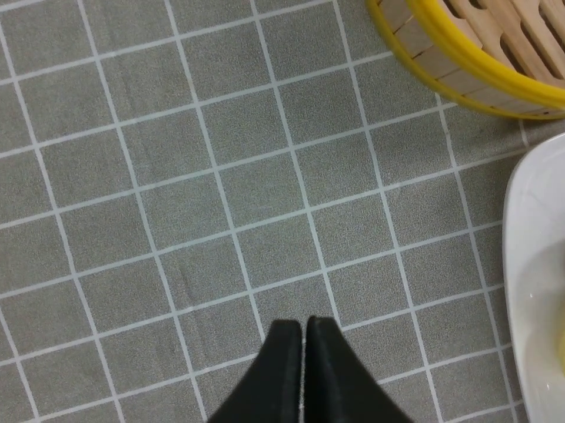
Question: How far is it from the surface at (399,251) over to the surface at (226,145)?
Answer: 126mm

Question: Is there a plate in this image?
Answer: yes

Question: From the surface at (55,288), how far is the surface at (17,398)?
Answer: 71mm

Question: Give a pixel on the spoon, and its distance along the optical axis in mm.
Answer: no spoon in this image

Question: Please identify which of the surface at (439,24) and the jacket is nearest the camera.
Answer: jacket not visible

